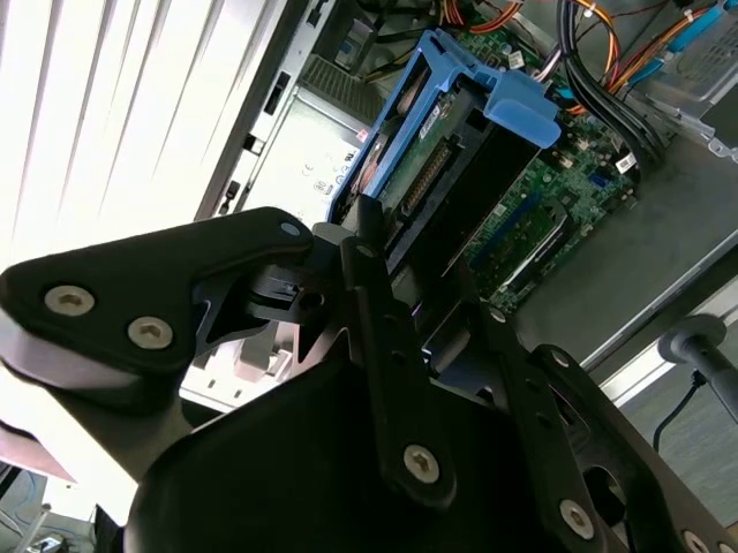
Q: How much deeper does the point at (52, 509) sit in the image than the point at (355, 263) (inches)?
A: 80.1 inches
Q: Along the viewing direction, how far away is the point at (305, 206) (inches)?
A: 12.6 inches
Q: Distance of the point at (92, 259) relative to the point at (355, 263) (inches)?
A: 2.2 inches
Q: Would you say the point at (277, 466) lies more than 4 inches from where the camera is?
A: no
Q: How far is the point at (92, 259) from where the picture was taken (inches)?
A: 3.0 inches
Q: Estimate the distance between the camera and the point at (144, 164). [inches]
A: 18.5 inches
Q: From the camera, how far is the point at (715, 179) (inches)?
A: 14.7 inches
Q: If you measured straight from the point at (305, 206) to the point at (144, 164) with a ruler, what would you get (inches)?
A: 9.8 inches
